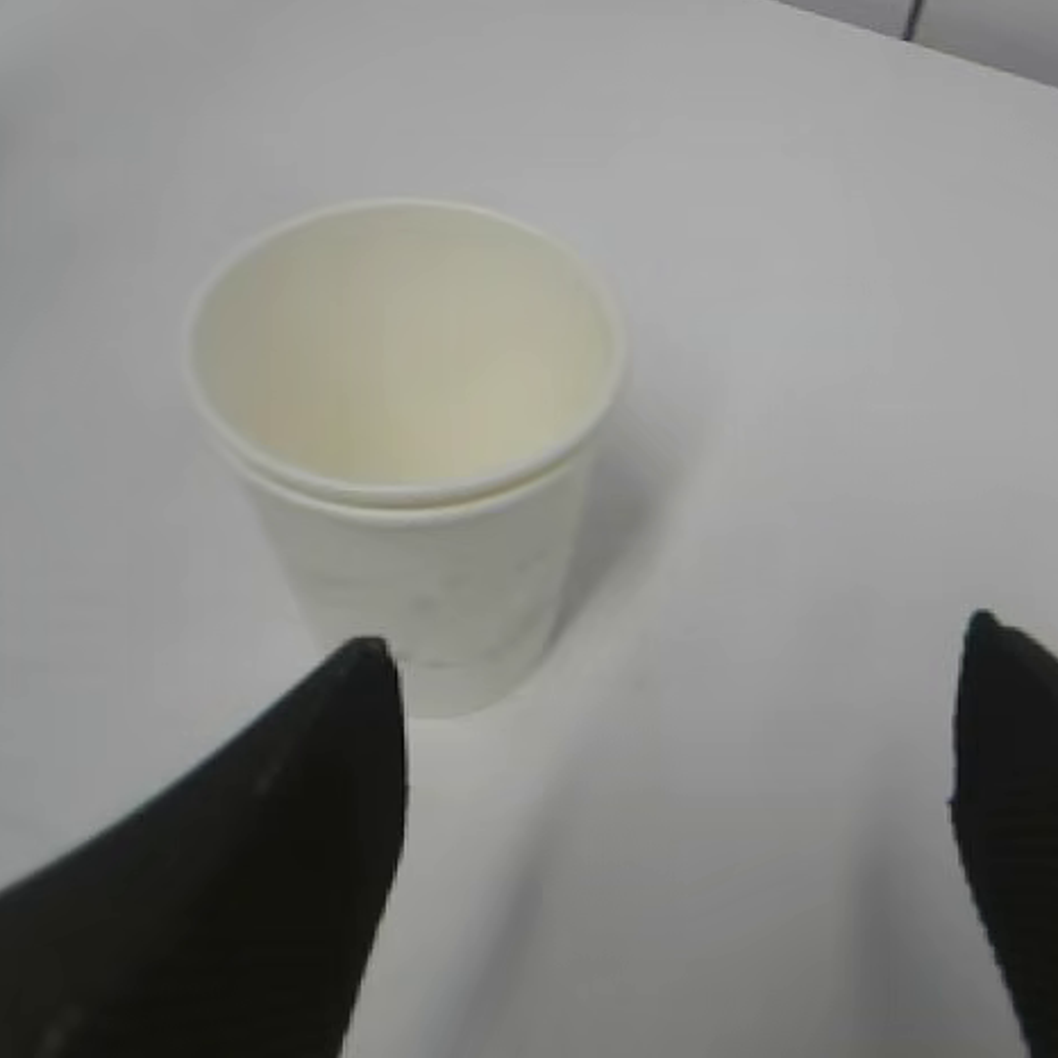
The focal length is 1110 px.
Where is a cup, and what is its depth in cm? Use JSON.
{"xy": [407, 366], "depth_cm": 22.1}
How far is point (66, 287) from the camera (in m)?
0.310
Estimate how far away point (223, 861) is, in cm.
7.7
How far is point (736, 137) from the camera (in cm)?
40.8
